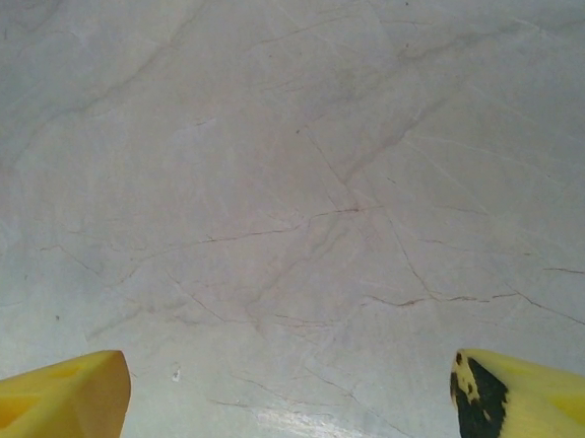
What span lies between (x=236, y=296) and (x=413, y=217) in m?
0.11

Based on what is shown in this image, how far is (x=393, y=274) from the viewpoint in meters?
0.20

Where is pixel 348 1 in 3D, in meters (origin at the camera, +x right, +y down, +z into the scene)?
(0.032, -0.123, 0.224)

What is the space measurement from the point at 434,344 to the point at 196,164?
0.18m

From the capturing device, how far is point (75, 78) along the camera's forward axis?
0.34 metres

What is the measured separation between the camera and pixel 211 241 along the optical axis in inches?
10.00

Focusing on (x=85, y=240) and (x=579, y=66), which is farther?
(x=85, y=240)

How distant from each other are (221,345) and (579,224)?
0.19m

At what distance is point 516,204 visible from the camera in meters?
0.18

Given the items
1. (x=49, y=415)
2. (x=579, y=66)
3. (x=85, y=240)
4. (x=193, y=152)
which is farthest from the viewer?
(x=85, y=240)

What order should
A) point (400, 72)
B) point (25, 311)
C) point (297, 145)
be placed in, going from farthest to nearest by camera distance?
point (25, 311), point (297, 145), point (400, 72)

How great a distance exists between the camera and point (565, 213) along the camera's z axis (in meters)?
0.17

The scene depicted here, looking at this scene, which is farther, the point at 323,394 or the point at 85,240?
the point at 85,240

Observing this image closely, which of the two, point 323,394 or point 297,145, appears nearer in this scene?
point 323,394

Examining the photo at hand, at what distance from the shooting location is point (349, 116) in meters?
0.22

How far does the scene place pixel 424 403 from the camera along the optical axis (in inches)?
7.33

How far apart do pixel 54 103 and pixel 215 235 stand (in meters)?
0.23

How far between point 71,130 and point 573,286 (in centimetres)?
36.6

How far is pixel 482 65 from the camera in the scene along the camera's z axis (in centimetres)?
18.8

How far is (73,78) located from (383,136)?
28.6 cm

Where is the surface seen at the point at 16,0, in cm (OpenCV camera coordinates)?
(-28.6, -22.7, 40.4)

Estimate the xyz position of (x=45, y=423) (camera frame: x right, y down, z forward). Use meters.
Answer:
(-0.040, 0.033, 0.062)

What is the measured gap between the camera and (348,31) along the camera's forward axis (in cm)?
22.2
